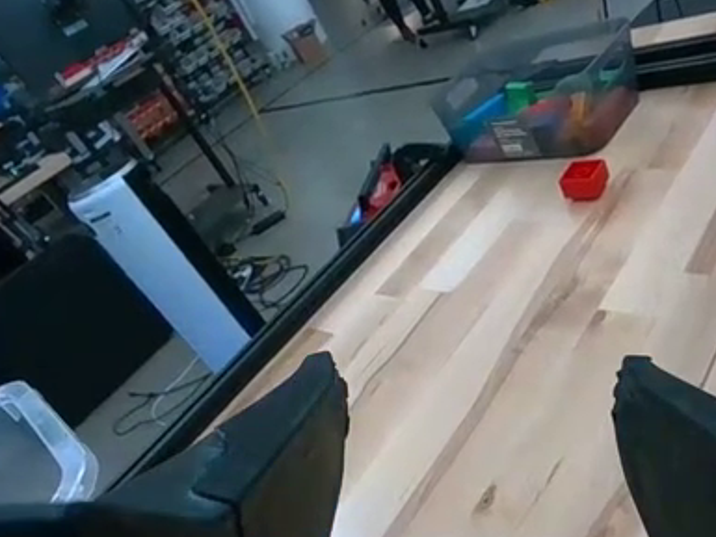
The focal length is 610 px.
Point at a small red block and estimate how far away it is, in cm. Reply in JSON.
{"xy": [584, 177], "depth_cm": 52.1}
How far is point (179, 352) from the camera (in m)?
2.588
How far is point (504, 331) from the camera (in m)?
0.440
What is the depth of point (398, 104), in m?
3.812
